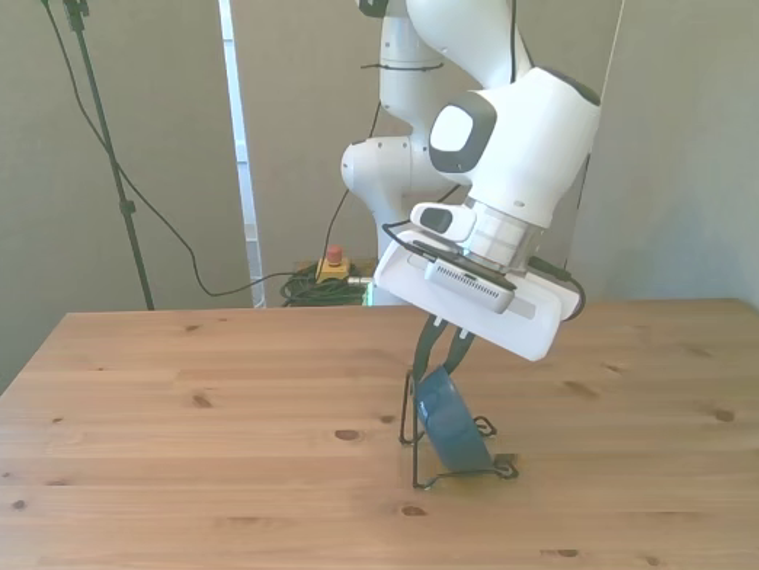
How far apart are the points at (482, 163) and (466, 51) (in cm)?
23.6
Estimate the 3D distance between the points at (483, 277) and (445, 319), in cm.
6.1
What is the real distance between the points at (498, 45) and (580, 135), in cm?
24.9
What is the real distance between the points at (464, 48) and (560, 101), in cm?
25.4
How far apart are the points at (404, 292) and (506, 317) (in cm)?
10.9
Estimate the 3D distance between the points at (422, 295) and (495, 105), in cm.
19.9
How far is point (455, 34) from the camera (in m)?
0.69
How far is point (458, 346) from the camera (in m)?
0.62
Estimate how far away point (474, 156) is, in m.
0.56
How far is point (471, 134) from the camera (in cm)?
55.9
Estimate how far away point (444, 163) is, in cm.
59.7
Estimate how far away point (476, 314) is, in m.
0.60
